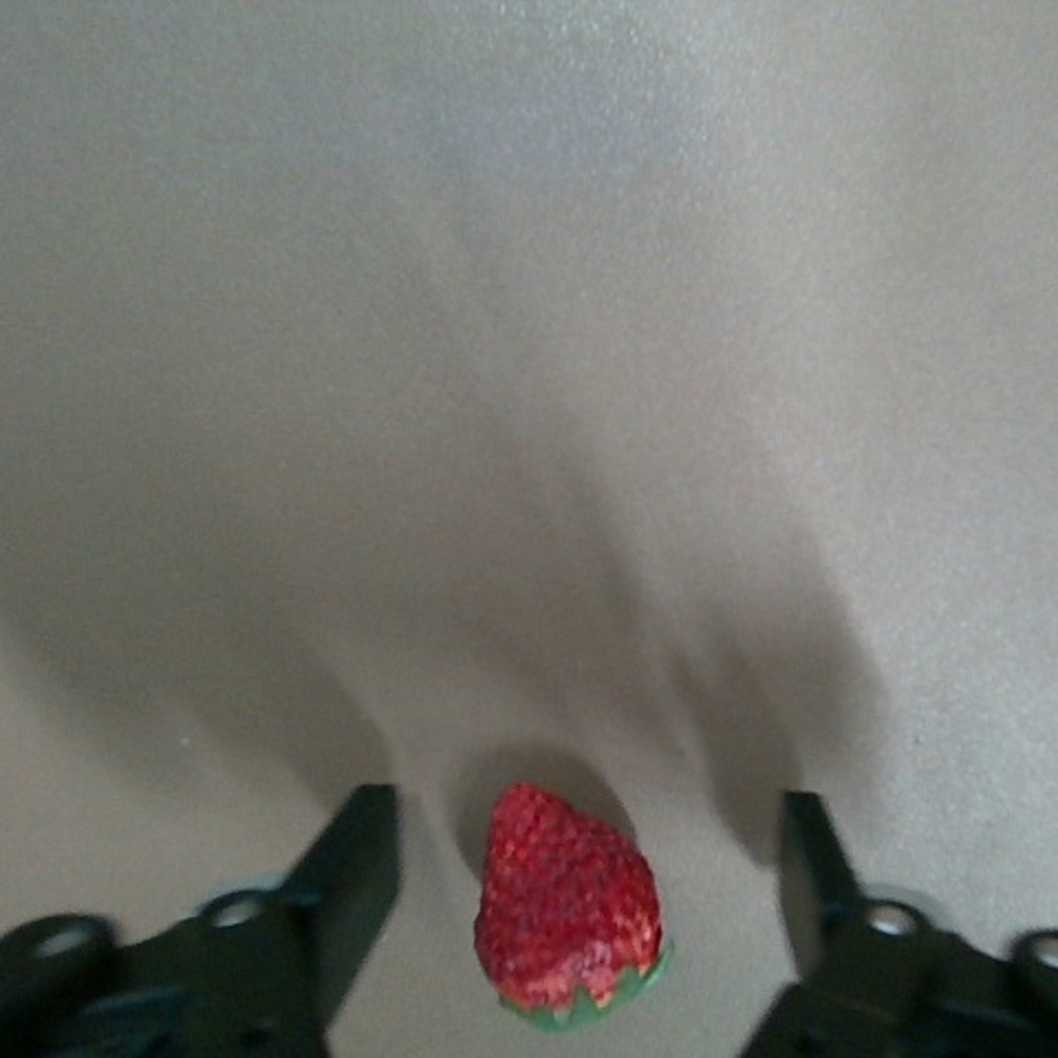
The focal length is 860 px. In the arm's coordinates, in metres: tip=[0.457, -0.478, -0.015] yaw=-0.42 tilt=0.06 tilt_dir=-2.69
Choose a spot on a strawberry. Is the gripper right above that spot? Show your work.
Strawberry: pixel (565, 904)
Spot straight below the gripper: (588, 861)
Offset right in the image ≈ -0.001 m
Offset up in the image ≈ 0.009 m (as if seen from straight overhead; perspective puts the point's pixel below the landing spot)
Image right, in the arm's axes = (cos(yaw), sin(yaw)) = (cos(-0.42), sin(-0.42)) = (0.913, -0.408)
Image up, in the arm's axes = (-sin(yaw), cos(yaw)) = (0.408, 0.913)
Move = offset right × image right + offset up × image up = -0.001 × (0.913, -0.408) + 0.009 × (0.408, 0.913) = (0.003, 0.009) m
New position = tip + move = (0.457, -0.478) + (0.003, 0.009) = (0.460, -0.469) m
Distance to move = √(0.003² + 0.009²) = 0.009 m
Lined up (within 0.02 m)? 0.009 < 0.02, so yes
